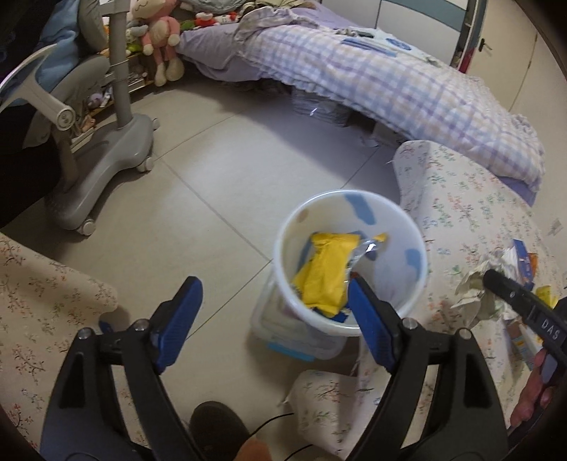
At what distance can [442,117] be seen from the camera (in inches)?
15.14

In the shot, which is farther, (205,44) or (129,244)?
(205,44)

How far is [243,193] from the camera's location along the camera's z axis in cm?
65.4

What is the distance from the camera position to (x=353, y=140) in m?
0.838

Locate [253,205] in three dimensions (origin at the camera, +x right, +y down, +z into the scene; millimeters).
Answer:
(-63, -55, 633)

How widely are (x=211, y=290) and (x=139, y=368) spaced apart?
476 millimetres

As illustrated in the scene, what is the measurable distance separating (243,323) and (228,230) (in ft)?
0.821

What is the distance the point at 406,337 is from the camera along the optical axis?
65mm

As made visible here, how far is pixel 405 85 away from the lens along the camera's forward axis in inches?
16.38

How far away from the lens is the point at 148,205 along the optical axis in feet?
2.010

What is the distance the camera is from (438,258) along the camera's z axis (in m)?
0.220

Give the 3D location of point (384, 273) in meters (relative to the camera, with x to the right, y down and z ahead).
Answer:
(0.168, 0.076, 0.298)

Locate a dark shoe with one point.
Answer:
[218, 429]

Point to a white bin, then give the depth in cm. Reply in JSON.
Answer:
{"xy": [349, 194], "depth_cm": 27.9}

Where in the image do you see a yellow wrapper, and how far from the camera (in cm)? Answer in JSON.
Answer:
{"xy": [326, 273], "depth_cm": 30.5}

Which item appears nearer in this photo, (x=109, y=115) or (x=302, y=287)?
(x=302, y=287)

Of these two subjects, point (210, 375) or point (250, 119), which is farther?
point (250, 119)

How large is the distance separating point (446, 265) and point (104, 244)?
81.7 cm

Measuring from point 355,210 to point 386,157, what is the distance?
664 mm

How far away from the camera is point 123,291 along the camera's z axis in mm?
466
